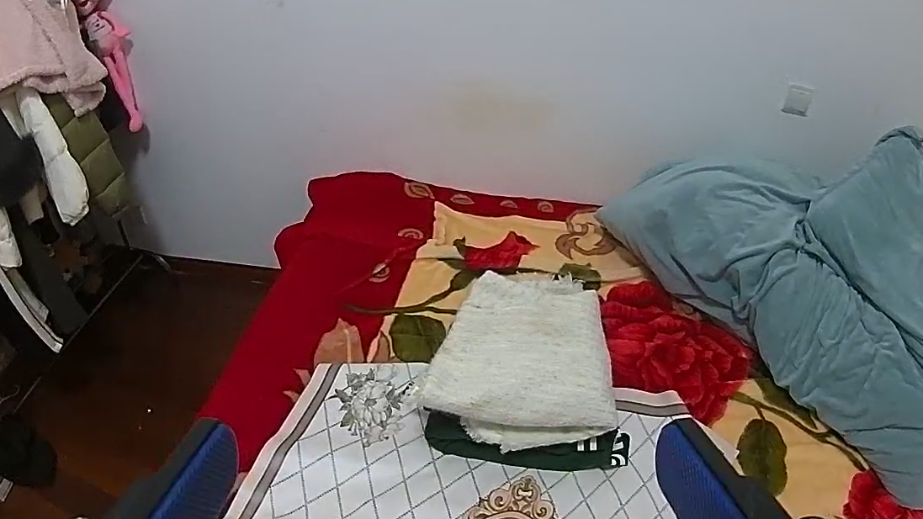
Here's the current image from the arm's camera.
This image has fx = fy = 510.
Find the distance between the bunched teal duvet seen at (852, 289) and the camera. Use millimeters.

around 848 millimeters

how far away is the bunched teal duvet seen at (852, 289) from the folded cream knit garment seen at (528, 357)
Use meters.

around 0.762 meters

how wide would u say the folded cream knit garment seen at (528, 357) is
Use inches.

around 11.4 inches

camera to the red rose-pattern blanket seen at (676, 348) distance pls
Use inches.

around 41.0 inches

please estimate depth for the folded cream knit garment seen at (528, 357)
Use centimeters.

around 79.4 centimeters

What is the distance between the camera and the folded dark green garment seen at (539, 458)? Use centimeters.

around 83.0 centimeters

